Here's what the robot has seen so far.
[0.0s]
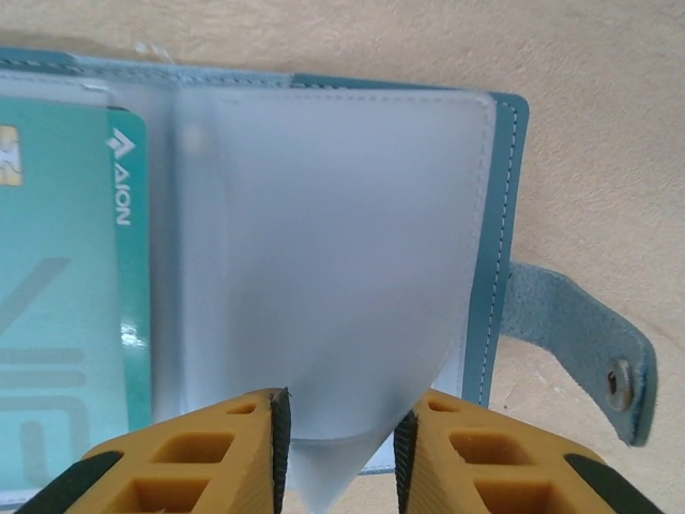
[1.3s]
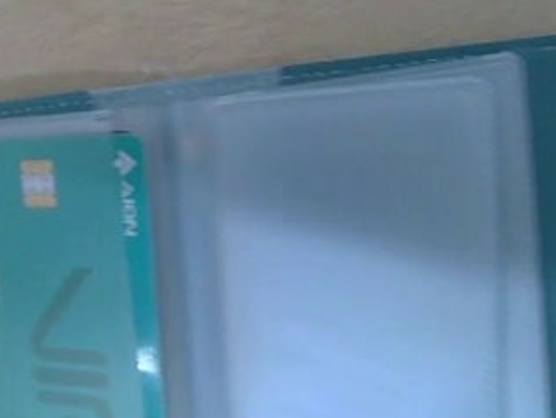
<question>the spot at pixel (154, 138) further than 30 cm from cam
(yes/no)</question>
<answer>No.</answer>
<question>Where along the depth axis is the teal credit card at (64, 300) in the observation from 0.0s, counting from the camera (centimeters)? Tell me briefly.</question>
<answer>8.9 cm or so.</answer>
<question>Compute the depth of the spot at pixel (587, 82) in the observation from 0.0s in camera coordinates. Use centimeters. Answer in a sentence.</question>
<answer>The spot at pixel (587, 82) in the observation from 0.0s sits about 11.0 cm away.</answer>
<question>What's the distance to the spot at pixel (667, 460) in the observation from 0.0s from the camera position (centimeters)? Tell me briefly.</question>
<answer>Roughly 15.0 cm from the viewpoint.</answer>
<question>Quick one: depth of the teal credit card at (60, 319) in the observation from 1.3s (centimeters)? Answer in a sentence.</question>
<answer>The depth is 15.6 cm.</answer>
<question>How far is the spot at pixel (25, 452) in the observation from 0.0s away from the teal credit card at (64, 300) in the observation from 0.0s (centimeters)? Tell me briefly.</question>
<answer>Looks like 3.8 cm.</answer>
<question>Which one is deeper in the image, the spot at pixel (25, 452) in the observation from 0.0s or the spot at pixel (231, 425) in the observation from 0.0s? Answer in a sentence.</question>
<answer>My answer is the spot at pixel (25, 452) in the observation from 0.0s.</answer>
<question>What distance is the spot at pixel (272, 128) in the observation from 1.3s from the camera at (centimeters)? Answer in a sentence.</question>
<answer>The camera is 14.1 cm from the spot at pixel (272, 128) in the observation from 1.3s.</answer>
